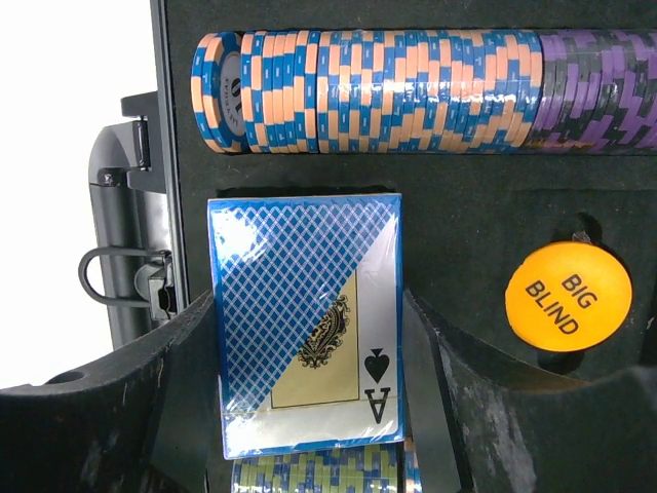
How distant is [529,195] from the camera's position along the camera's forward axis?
15.4 cm

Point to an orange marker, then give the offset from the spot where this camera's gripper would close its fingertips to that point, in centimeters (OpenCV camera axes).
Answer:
(568,296), offset (10.3, 0.0, 1.4)

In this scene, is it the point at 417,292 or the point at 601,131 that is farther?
the point at 417,292

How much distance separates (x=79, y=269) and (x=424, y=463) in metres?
0.170

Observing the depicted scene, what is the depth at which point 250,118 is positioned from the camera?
0.420 feet

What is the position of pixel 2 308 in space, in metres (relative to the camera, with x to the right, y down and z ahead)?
(-0.181, 0.033, 0.219)

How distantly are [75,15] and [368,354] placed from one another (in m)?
0.199

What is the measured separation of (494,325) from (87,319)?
20.6 cm

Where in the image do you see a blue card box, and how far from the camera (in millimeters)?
(305,344), 139 millimeters

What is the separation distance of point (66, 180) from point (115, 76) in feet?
0.190

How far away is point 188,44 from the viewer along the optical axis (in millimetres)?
138

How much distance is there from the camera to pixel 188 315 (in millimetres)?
117

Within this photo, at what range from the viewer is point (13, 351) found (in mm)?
225

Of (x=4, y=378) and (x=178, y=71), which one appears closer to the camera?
(x=178, y=71)

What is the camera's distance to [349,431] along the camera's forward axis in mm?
144

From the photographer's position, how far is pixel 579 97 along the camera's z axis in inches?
4.70

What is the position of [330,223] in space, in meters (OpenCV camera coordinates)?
(0.000, -0.008, 0.134)

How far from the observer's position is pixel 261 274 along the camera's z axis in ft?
0.441

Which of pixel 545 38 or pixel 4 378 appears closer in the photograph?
pixel 545 38
